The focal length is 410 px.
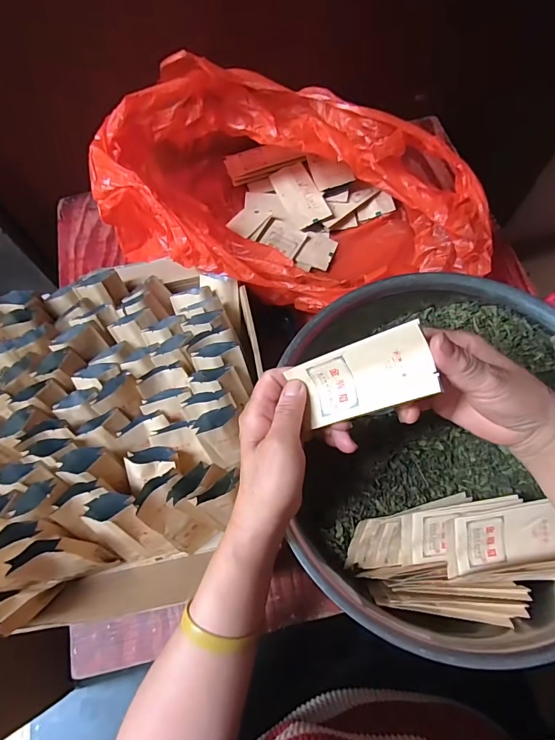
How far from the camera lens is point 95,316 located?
1.434 feet

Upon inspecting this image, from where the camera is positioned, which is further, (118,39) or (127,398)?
(118,39)

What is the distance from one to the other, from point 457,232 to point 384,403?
0.26 m

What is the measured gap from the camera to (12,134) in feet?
1.90

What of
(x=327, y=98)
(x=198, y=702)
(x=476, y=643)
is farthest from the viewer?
(x=327, y=98)

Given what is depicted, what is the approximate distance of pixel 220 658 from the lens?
29.9 centimetres

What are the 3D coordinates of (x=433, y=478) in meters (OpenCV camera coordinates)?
(0.152, 0.106, 0.402)

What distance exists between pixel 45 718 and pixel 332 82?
4.153ft

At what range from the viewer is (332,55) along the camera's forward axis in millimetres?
668

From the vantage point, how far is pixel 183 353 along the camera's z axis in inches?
16.39

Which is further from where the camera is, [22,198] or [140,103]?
[22,198]

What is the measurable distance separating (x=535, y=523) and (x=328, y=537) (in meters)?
0.18

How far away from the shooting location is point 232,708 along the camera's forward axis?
0.992 ft

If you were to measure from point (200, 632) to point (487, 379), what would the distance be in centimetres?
27.4

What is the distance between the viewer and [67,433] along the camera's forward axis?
388 millimetres

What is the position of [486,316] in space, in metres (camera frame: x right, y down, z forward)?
(0.214, -0.055, 0.421)

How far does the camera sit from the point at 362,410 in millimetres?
299

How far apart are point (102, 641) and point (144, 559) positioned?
79 mm

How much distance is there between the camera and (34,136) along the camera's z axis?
1.974ft

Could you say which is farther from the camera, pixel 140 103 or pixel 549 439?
pixel 140 103

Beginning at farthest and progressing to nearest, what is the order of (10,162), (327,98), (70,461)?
(10,162) > (327,98) > (70,461)

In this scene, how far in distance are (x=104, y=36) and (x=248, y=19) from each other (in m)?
0.23

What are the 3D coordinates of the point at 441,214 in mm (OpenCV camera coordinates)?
(174, -165, 439)
